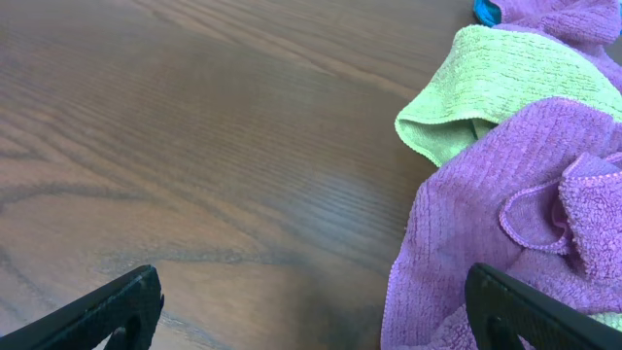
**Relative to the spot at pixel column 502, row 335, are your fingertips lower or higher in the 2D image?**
higher

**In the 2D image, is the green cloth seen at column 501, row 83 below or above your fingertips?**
above

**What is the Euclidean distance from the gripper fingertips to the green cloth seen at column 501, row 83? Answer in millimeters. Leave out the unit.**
215

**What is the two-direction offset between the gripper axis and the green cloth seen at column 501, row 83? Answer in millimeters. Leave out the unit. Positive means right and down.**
[138, -37]

